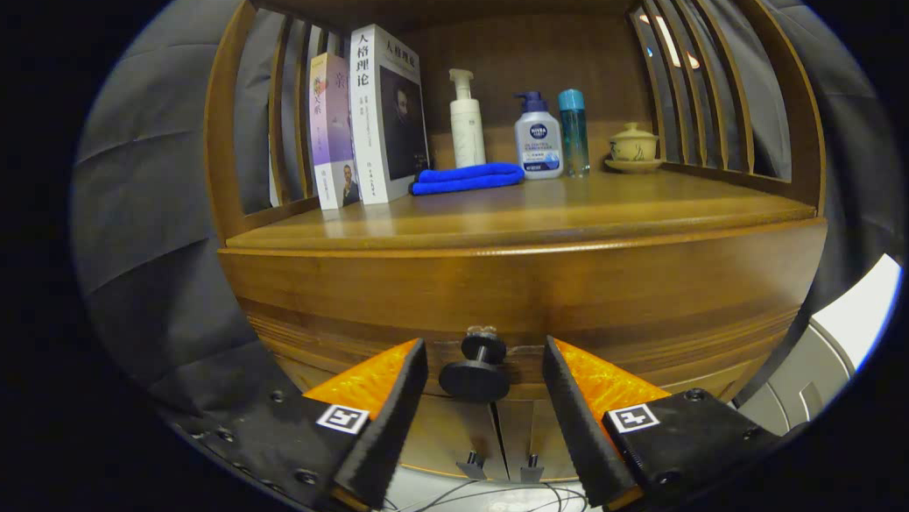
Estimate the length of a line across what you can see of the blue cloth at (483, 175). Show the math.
Physical span ≈ 13.2 cm
Endpoints: (412, 183), (523, 172)
Span in pixels = sqrt((523 - 412)^2 + (183 - 172)^2) = 112 px
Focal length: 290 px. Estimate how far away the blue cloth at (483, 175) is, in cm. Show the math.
Distance = focal length * physical span / span in pixels = 290 * 13.2 / 112 = 34.2 cm
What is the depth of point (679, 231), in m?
0.136
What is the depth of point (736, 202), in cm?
15.8
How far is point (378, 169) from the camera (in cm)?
29.4
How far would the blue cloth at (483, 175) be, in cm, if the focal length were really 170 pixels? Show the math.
Distance = focal length * physical span / span in pixels = 170 * 13.2 / 112 = 20.0 cm
